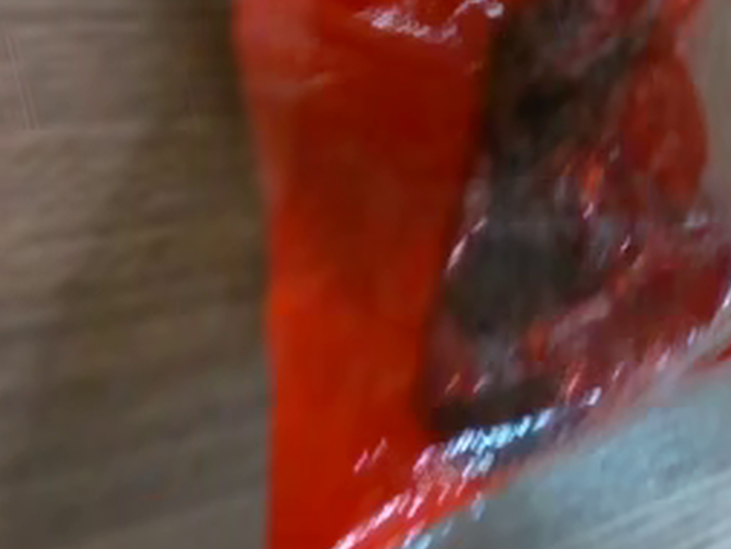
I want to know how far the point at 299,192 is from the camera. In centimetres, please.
13.3 cm
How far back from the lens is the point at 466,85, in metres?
0.121 m
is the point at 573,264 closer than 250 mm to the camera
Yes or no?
Yes
